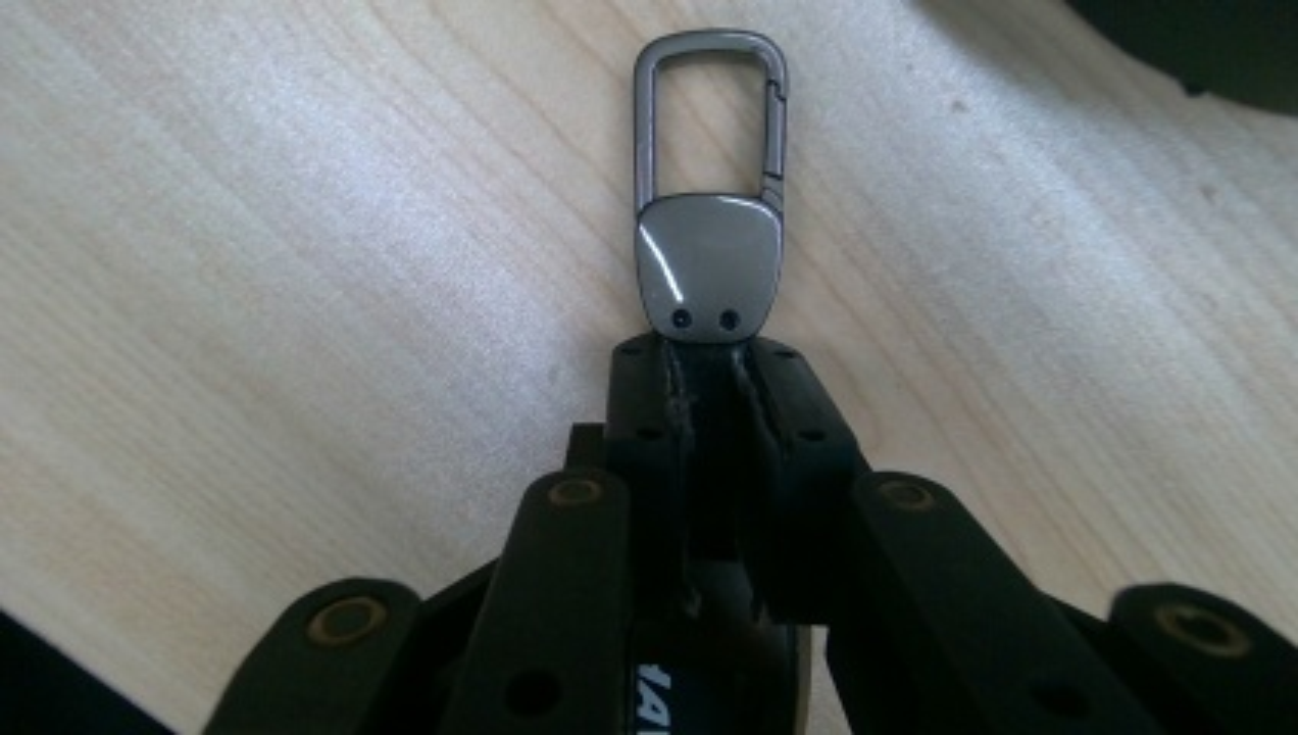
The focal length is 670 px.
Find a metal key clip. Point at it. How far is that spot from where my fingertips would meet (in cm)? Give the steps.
Where the fingertips would meet: pixel (700, 406), depth ≈ 11.2 cm
Metal key clip: pixel (708, 237), depth ≈ 8.1 cm
Forward = object depth − fingertip depth = 8.1 − 11.2 = -3.1 cm
Right of the fingertips ≈ -0.1 cm
Down from the fingertips ≈ -2.2 cm
Straight-line distance = √(forward² + right² + down²) = √((-3.1)² + (-0.1)² + (-2.2)²) = 3.8 cm
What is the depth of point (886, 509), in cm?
7.1
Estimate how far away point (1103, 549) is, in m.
0.114
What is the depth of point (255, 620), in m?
0.121
